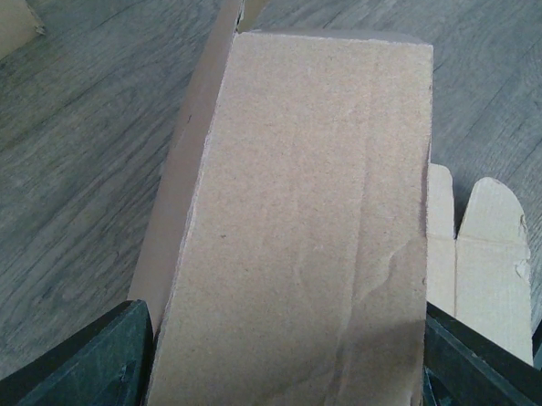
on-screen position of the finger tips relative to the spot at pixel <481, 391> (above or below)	above
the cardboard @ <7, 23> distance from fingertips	31.8 cm
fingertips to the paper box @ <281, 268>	1.9 cm
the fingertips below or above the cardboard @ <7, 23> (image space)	below
